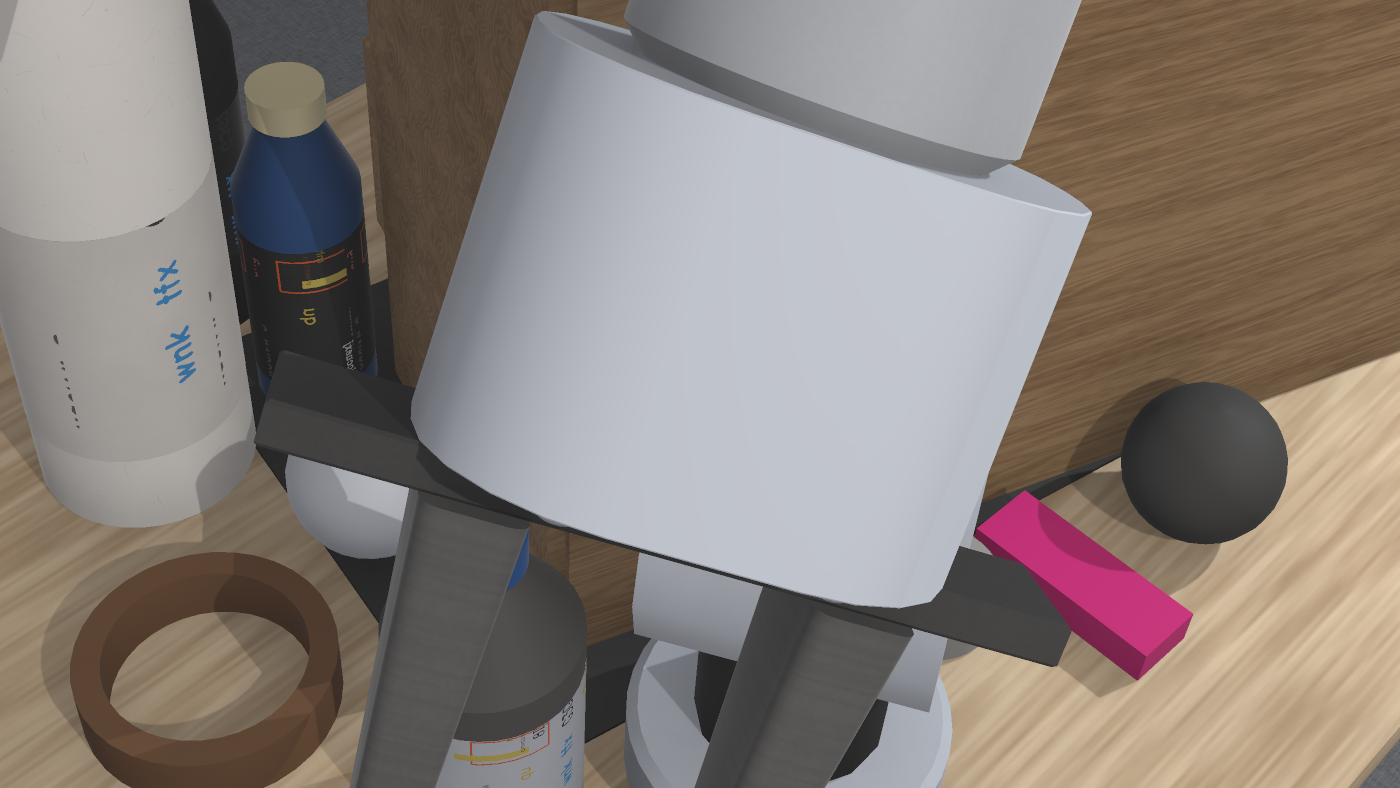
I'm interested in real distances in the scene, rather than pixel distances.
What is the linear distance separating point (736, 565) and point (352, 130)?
0.791m

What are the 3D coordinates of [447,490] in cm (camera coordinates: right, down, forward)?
(-3.0, 1.1, 23.4)

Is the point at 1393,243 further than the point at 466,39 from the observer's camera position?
Yes

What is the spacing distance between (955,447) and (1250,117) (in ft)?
1.785

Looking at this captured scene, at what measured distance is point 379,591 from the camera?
0.782 m

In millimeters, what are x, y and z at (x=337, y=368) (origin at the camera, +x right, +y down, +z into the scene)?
(-46, -3, 249)

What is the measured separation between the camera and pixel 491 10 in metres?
0.595

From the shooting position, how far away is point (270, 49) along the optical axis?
6.973 ft

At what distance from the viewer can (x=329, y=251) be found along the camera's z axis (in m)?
0.783

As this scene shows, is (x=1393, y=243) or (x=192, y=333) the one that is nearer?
(x=192, y=333)

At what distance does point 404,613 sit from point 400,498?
52.1 cm

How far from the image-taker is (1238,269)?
0.800 metres

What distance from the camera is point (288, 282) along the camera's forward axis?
2.587 ft

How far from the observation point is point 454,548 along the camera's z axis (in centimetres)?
23.3

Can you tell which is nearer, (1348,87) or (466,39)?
(466,39)

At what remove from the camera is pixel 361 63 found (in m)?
2.117

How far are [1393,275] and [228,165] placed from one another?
0.503 m
